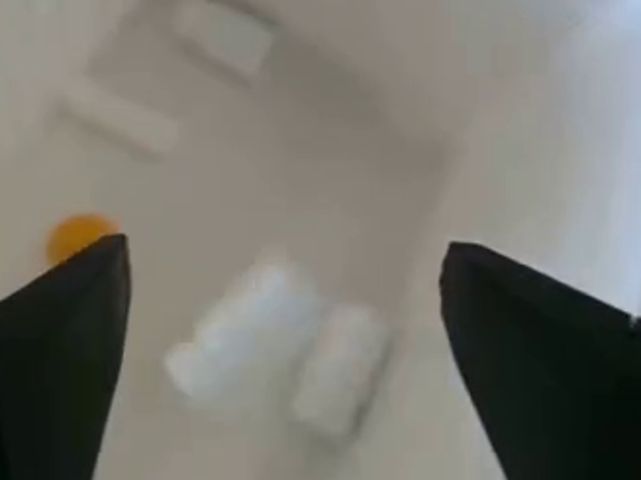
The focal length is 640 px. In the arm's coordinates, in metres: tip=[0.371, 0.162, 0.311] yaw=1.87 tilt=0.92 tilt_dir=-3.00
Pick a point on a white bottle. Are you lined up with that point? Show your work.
White bottle: pixel (279, 343)
Where the gripper would land, going straight down: (149, 458)
Offset right in the picture ≈ 0.077 m
Offset up in the picture ≈ 0.065 m
Picture right, in the arm's axes = (cos(yaw), sin(yaw)) = (cos(1.87), sin(1.87)) = (-0.295, 0.956)
Picture up, in the arm's axes = (-sin(yaw), cos(yaw)) = (-0.956, -0.295)
Move = offset right * picture right + offset up * picture up = 0.077 * (-0.295, 0.956) + 0.065 * (-0.956, -0.295) = (-0.085, 0.054) m
Goal = tip + move = (0.371, 0.162) + (-0.085, 0.054) = (0.286, 0.216) m
Length of the move = sqrt((-0.085)^2 + 0.054^2) = 0.101 m
Lined up (within 0.02 m)? 0.101 >= 0.02, so no
